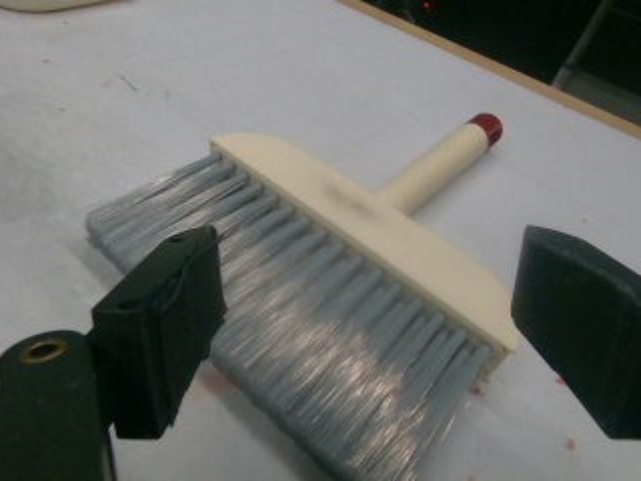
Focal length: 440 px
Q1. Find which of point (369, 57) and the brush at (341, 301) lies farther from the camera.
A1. Of point (369, 57) and the brush at (341, 301), the more remote from the camera is point (369, 57).

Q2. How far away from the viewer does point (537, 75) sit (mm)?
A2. The depth of point (537, 75) is 1492 millimeters.

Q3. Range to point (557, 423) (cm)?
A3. Point (557, 423) lies at roughly 16.2 centimeters from the camera.

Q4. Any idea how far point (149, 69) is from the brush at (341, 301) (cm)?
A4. The actual distance between point (149, 69) and the brush at (341, 301) is close to 22.3 centimeters.

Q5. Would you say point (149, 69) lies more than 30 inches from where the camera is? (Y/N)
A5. N.

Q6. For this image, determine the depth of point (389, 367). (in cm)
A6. Along the camera's viewing axis, point (389, 367) is 14.6 centimeters out.

